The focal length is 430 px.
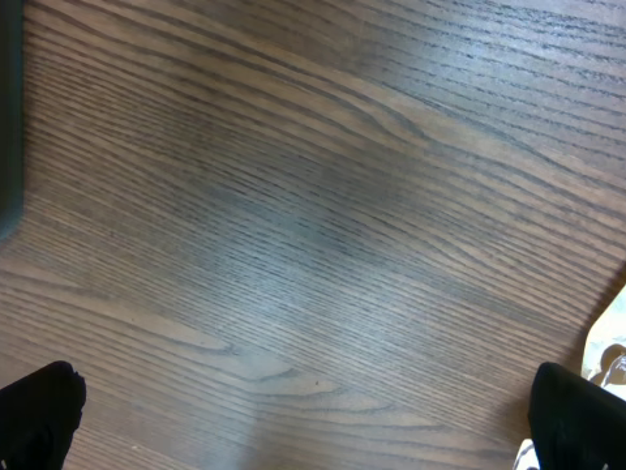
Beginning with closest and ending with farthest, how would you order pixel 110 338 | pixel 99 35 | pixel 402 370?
pixel 99 35 → pixel 402 370 → pixel 110 338

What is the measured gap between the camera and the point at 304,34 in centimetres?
17.4

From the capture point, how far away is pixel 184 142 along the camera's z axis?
201mm

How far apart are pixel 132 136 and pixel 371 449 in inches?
9.13

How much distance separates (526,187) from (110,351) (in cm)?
25.4

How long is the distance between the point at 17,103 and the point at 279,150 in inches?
5.00

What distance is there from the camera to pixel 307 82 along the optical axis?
18.2cm

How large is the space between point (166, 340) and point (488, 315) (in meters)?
0.184

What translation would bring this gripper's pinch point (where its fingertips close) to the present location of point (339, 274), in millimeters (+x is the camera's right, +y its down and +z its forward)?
(17, -13, 125)

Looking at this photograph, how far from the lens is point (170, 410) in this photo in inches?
10.99

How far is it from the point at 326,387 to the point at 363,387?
0.85 inches

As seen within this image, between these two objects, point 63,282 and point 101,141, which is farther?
point 63,282

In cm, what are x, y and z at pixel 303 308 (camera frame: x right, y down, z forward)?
(-0.6, 4.0, 23.1)

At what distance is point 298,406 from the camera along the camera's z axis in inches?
10.31

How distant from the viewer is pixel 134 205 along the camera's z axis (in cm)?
21.9

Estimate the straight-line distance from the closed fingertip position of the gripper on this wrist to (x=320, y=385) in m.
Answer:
0.167

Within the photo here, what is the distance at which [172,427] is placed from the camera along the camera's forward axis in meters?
0.285

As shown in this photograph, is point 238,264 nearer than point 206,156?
No

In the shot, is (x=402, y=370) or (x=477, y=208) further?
(x=402, y=370)

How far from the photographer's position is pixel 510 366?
229mm

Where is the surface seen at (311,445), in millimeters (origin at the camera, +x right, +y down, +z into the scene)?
(-1, 137, 274)

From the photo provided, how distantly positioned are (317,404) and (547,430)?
0.191 m

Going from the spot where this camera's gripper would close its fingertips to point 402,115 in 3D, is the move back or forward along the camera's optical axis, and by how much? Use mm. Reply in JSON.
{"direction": "forward", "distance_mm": 87}

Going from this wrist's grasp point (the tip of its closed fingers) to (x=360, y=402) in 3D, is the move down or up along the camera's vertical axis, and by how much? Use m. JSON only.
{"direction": "down", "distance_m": 0.066}

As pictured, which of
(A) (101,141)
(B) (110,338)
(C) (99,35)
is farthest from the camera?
(B) (110,338)

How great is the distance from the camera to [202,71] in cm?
18.6

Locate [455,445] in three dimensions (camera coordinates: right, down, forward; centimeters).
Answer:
(8.6, 12.8, 25.8)
